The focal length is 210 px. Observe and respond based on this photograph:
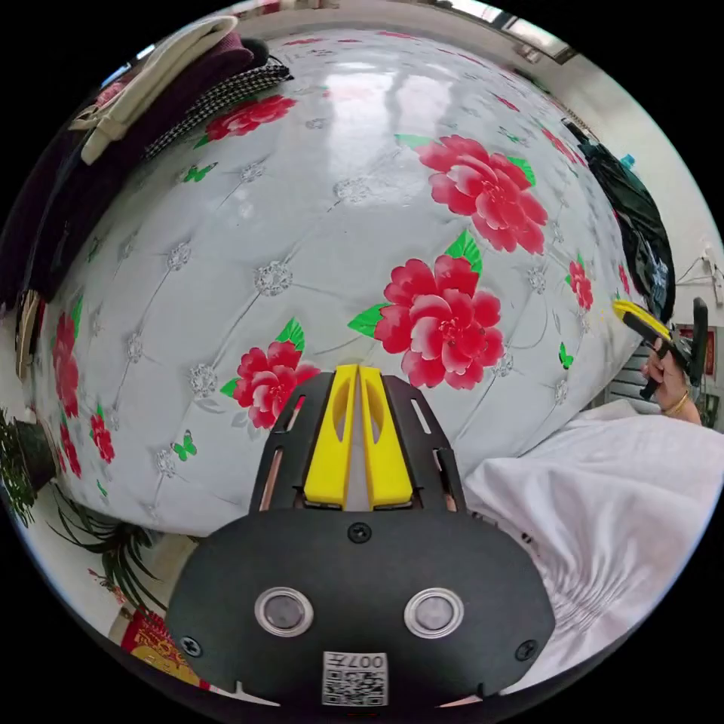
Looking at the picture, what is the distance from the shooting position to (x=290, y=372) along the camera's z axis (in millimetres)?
196

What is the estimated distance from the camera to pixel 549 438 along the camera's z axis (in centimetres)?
22.4

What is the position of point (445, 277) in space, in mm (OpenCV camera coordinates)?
(85, -96, 202)

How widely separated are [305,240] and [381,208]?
0.290 feet

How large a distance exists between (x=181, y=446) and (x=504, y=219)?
1.653ft

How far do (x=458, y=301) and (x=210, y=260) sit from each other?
10.75 inches

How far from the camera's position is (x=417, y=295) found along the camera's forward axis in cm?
20.1

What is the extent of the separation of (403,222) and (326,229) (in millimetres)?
81

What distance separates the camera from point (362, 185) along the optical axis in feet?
0.603

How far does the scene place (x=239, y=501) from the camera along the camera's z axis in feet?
0.657

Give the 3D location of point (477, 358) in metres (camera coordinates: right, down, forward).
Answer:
(0.123, -0.011, 0.211)

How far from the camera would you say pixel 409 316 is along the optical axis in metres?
0.202

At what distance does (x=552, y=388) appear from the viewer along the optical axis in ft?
0.733

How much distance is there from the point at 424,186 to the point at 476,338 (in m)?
0.190

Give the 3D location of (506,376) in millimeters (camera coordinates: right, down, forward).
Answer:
(165, 10, 215)

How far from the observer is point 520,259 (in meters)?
0.208

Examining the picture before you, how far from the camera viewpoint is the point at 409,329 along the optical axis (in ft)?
0.666

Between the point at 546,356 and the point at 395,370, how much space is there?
8.36 inches
